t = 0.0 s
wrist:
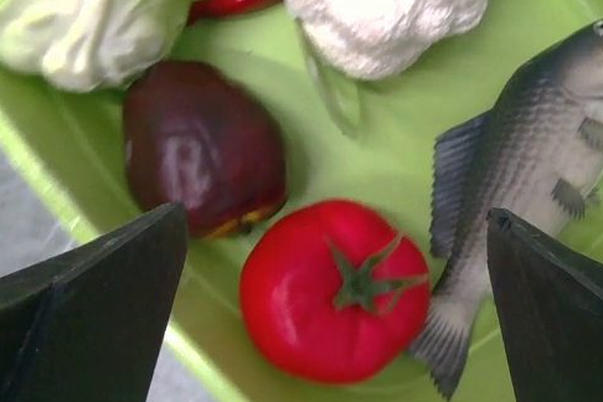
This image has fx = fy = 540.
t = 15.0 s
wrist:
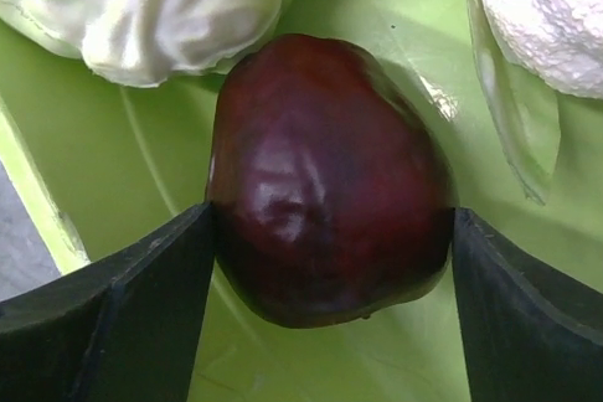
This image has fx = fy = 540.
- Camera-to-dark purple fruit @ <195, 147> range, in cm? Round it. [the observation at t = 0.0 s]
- 22 cm.
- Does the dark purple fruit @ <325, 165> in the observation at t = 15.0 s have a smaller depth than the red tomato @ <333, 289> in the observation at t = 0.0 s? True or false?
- True.
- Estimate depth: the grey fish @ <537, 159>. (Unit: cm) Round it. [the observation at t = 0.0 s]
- 25 cm.
